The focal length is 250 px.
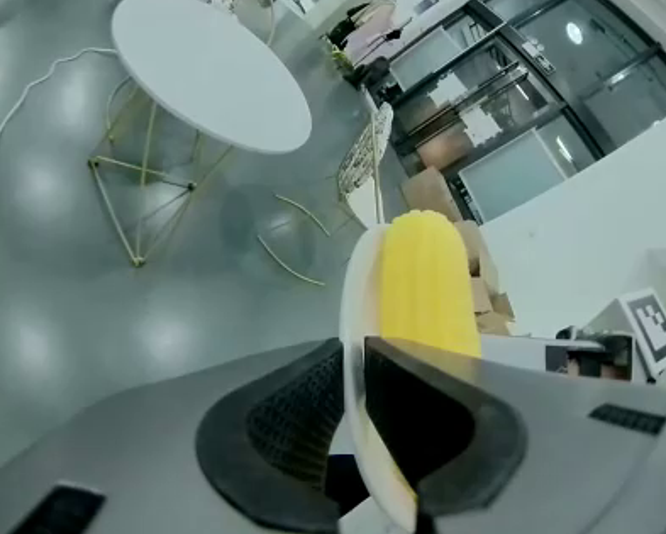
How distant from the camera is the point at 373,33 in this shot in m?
3.073

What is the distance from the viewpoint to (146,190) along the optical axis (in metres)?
0.830

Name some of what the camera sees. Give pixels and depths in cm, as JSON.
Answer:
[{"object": "corn", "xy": [422, 280], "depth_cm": 12.4}]

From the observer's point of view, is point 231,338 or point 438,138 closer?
point 231,338

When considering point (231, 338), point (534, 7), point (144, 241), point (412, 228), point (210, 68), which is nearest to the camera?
point (412, 228)

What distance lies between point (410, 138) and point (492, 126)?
1.276m

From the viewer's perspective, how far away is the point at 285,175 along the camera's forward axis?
1.497 m

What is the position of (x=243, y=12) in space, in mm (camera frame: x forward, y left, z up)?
(1995, 1116, 2862)

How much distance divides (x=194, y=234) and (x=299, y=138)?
65.4 centimetres

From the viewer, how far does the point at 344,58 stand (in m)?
3.393

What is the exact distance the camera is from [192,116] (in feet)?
1.022

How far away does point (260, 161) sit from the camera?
1370 mm

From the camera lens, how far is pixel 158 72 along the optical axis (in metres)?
0.282

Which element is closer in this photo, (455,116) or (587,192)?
(587,192)

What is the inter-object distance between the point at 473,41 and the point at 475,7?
733 millimetres

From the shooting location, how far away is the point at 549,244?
2.391 meters

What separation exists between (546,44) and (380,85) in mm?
2865

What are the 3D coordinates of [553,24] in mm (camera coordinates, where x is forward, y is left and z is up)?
(1956, -3343, 3469)
